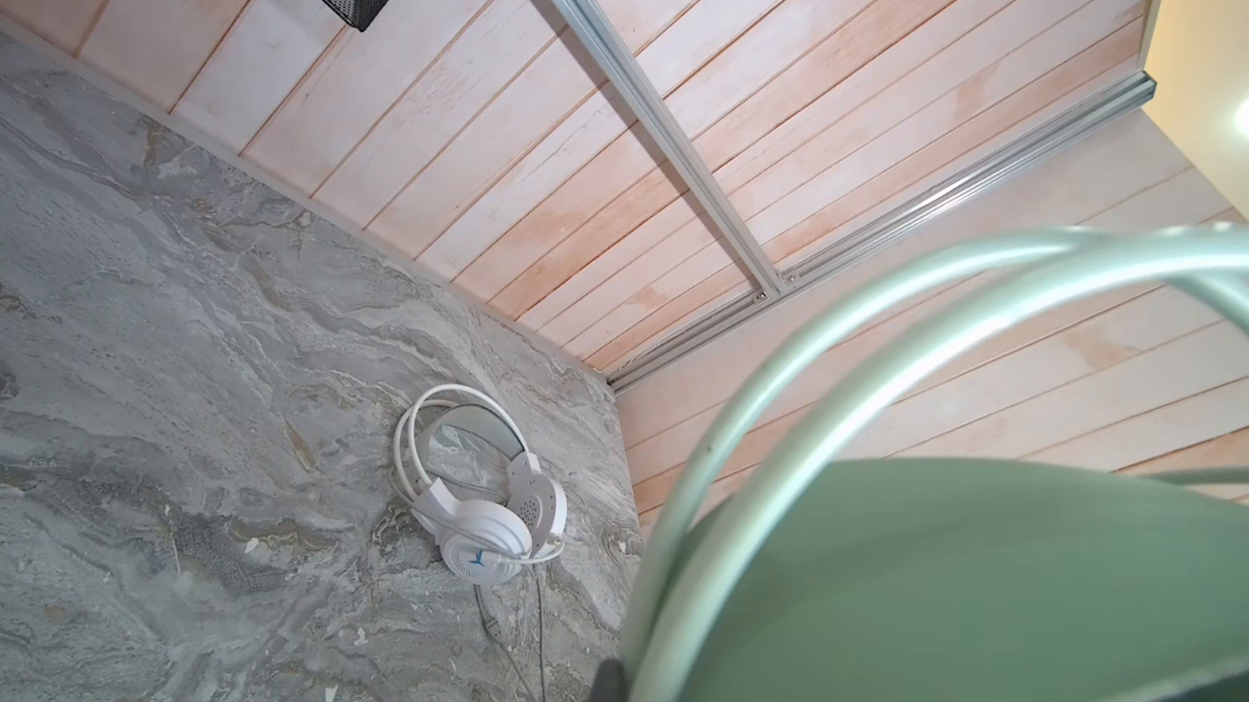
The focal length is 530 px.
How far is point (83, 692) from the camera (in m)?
0.32
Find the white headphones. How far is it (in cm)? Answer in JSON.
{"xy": [490, 536], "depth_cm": 53.7}
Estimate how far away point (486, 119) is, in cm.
63.9
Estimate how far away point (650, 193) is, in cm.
78.7
